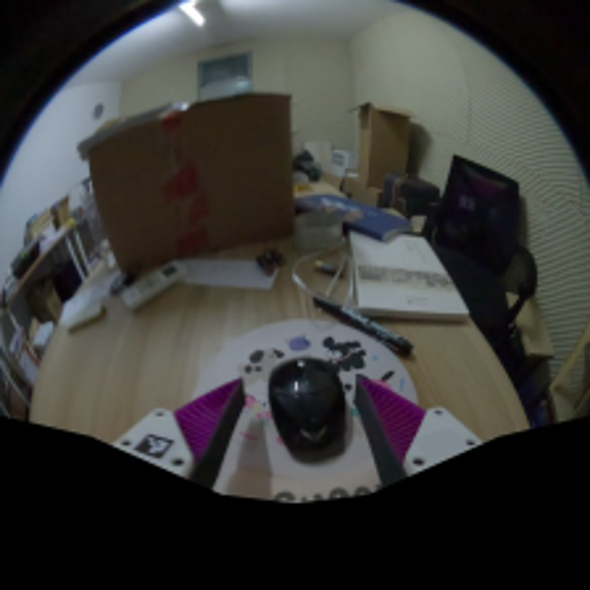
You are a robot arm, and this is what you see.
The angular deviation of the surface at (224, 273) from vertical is 89 degrees.
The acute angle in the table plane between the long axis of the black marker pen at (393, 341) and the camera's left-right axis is 43 degrees.
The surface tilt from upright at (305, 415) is 65 degrees.
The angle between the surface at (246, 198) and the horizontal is 89 degrees.
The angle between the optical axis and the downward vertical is 50 degrees.
